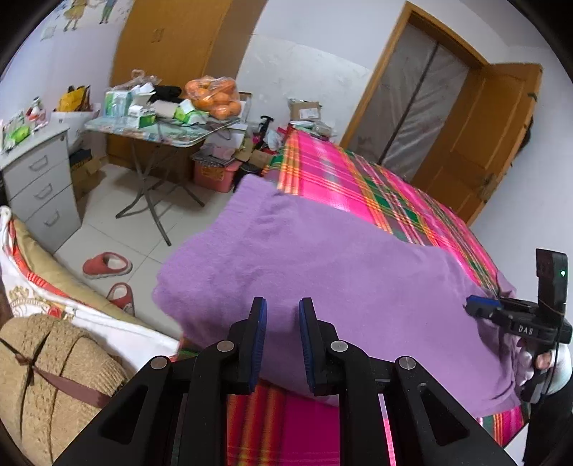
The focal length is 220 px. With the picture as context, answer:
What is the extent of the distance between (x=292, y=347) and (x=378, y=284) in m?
0.103

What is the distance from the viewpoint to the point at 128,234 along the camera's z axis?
93.0cm

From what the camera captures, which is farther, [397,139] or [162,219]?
[397,139]

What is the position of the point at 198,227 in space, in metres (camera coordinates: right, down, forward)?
(-0.481, -0.106, 1.157)

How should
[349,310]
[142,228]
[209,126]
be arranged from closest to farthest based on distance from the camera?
[349,310], [209,126], [142,228]

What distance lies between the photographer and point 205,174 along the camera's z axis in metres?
1.378

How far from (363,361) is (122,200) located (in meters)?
1.478

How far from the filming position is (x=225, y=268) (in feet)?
0.419

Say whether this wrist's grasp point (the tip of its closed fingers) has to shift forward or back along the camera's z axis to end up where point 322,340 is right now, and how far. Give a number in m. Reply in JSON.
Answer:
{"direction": "back", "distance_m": 0.046}

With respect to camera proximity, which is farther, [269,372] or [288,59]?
[288,59]

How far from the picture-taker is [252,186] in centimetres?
19.1

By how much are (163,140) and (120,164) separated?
119.7 cm

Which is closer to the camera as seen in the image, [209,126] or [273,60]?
[209,126]

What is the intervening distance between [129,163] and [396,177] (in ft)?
5.711

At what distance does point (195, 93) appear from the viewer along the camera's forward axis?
2.575 feet

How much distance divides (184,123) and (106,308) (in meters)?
0.744

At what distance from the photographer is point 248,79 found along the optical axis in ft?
4.368

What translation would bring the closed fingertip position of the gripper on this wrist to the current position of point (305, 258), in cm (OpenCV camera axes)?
(1.5, -2.6, 3.1)

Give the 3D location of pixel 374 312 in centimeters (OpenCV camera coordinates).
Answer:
(6.8, 5.0, 15.3)

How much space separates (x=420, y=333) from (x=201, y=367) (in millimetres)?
175

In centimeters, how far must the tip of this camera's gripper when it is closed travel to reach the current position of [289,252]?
4.2

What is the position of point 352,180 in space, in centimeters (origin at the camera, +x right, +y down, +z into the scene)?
(12.7, -12.4, 39.2)

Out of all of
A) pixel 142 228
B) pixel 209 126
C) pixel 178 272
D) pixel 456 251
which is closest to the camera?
pixel 178 272

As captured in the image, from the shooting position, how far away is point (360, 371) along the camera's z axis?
2.53 inches

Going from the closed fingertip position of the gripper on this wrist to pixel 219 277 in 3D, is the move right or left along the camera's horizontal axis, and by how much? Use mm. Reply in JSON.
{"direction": "left", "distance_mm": 37}

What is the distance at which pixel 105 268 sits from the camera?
71.5 cm

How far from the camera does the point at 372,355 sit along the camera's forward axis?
12.5 cm
